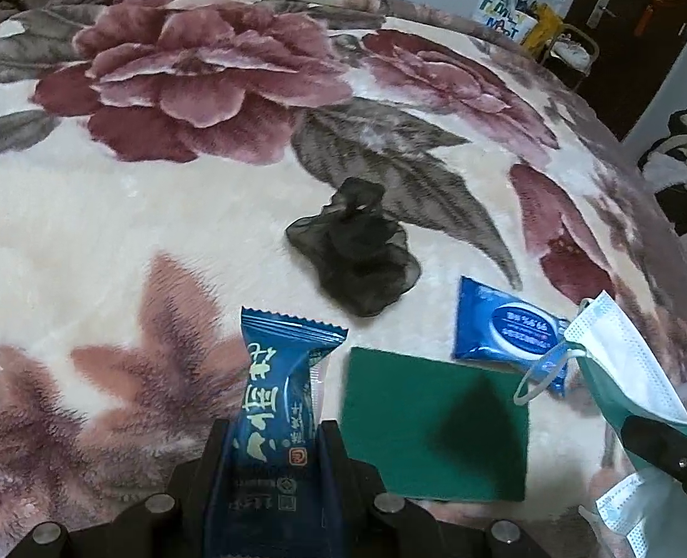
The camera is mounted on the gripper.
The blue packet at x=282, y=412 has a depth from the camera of 4.2 inches.
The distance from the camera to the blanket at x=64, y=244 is 9.9 inches.
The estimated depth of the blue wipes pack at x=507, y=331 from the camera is 11.6 inches.
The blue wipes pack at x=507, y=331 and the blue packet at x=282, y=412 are 9.6 inches apart.
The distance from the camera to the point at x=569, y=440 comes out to 11.0 inches.
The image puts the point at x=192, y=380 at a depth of 9.2 inches.
